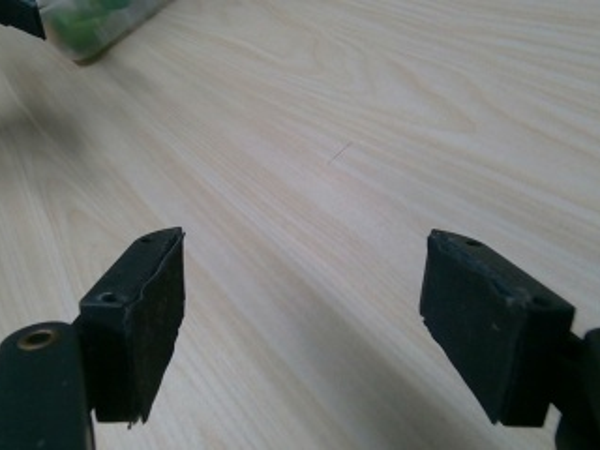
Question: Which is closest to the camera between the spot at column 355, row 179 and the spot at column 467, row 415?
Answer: The spot at column 467, row 415.

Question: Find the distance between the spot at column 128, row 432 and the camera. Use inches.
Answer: Around 6.1 in.

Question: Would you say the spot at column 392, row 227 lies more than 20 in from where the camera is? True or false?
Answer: False.

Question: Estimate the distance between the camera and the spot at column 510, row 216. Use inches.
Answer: Around 6.5 in.

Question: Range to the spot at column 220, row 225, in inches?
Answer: Around 7.8 in.

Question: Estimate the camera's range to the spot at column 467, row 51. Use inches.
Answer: Around 8.6 in.

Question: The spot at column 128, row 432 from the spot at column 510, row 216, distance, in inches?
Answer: Around 6.7 in.

